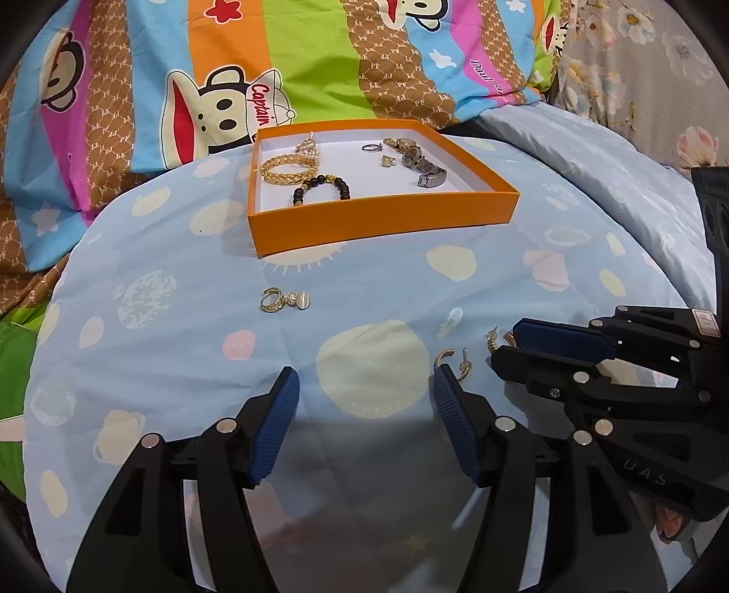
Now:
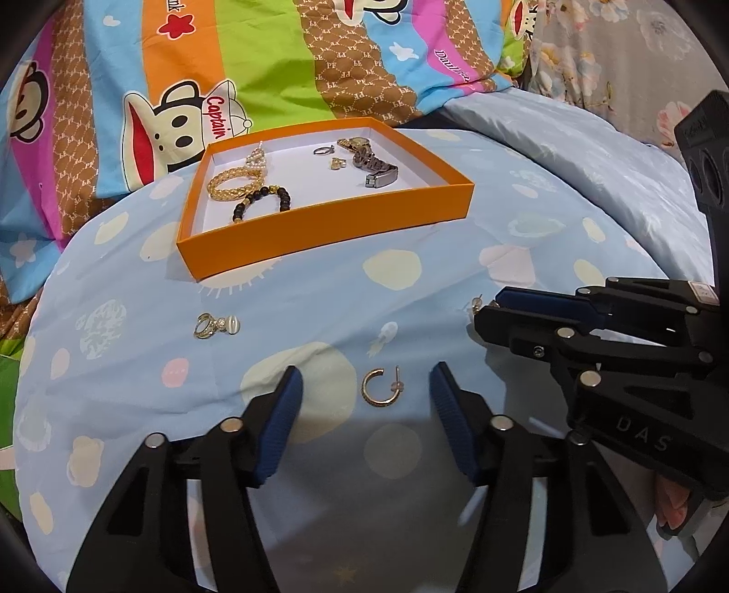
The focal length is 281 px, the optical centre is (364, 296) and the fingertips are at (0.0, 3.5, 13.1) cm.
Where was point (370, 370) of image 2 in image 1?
[442, 350]
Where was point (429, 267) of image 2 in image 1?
[483, 264]
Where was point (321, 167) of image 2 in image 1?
[372, 163]
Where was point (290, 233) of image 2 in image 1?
[353, 220]
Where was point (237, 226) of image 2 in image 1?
[304, 208]
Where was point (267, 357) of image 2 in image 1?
[340, 333]
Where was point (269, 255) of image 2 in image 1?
[334, 239]
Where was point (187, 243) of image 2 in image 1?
[256, 218]
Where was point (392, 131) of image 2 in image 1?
[438, 135]
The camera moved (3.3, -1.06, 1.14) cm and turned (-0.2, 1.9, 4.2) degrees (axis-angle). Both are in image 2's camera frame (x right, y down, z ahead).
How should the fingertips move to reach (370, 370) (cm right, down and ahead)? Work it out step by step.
In image 1: (442, 350)
Lens distortion: small
Corrected for the turn = (442, 350) rotated by (0.2, -1.9, -4.2) degrees = (436, 343)
Disparity in x = 436 - 370 = 66 px
Pixels from centre = 436 - 364 = 72 px
Depth = (focal length * move right - pixels from centre * move ahead) / disparity = (281 * 3.3 - 72 * 1.14) / 66 = (927.3 - 82.08) / 66 = 845.22 / 66 = 12.8 cm
Right of the camera = (x - centre x) * depth / focal length = (370 - 364) * 12.8 / 281 = 0.3 cm
Down from the camera = (y - centre y) * depth / focal length = (370 - 296) * 12.8 / 281 = 3.4 cm
Offset = (right, down, depth) - fingertips = (0.3, 3.4, 12.8) - (0.0, 3.5, 13.1) = (0.3, -0.1, -0.3) cm
Between the fingers? yes
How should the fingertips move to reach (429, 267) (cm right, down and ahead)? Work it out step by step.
In image 1: (483, 264)
Lens distortion: too large to triangulate
Depth ≈ 16.9 cm
Right of the camera = (x - centre x) * depth / focal length = (429 - 364) * 16.9 / 281 = 3.9 cm
Down from the camera = (y - centre y) * depth / focal length = (267 - 296) * 16.9 / 281 = -1.7 cm
Offset = (right, down, depth) - fingertips = (3.9, -1.7, 16.9) - (0.0, 3.5, 13.1) = (3.9, -5.2, 3.8) cm
Between the fingers? no
